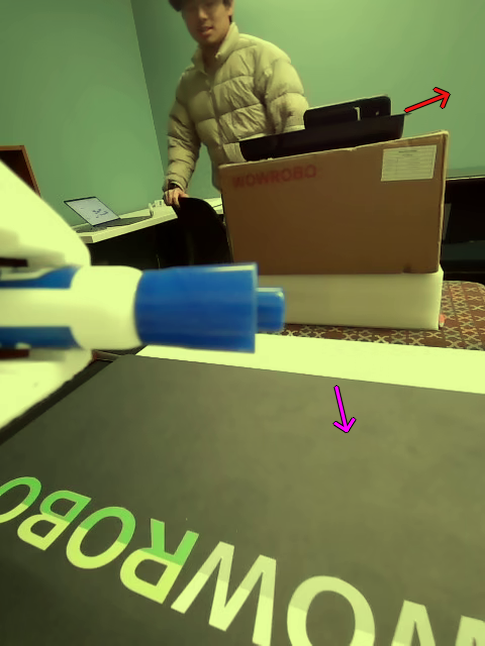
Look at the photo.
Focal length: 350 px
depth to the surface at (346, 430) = 25.7 cm
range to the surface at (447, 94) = 185.2 cm
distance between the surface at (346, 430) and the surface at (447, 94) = 229.7 cm
